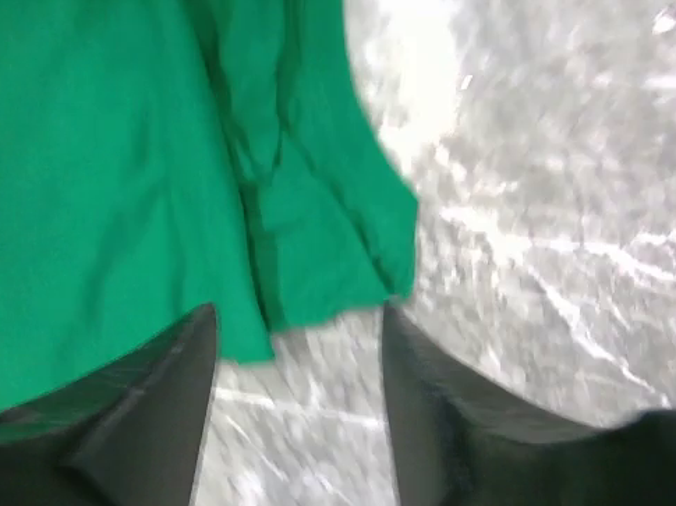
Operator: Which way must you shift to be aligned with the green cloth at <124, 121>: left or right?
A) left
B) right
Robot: A
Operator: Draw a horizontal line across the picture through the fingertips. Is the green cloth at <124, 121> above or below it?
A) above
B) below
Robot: A
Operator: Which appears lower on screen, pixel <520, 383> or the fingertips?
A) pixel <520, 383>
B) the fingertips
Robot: A
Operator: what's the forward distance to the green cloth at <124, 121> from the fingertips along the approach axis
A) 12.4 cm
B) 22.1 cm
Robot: A
